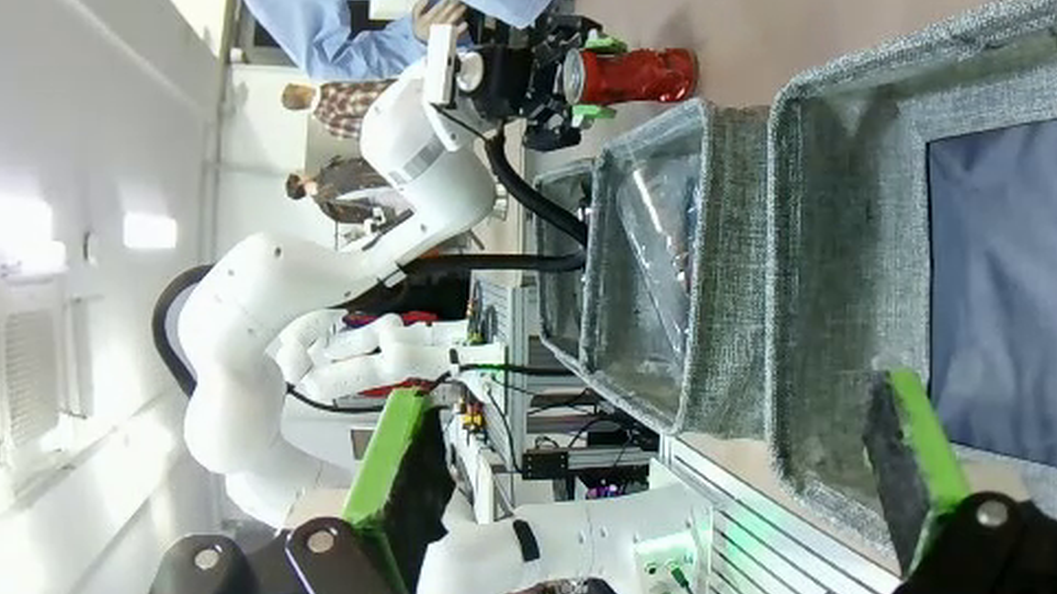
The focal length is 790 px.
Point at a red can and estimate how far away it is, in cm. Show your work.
Pixel: (639, 73)
Opposite edges: (564, 78), (695, 74)
Size in the image = √((695 − 564)² + (78 − 74)²) = 131 px
Real size ≈ 12.7 cm
Depth = focal length × real size ÷ size in the image = 790 × 12.7 ÷ 131 = 76.6 cm
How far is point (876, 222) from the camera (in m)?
0.434
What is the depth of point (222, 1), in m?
5.152
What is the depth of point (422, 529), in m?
0.117
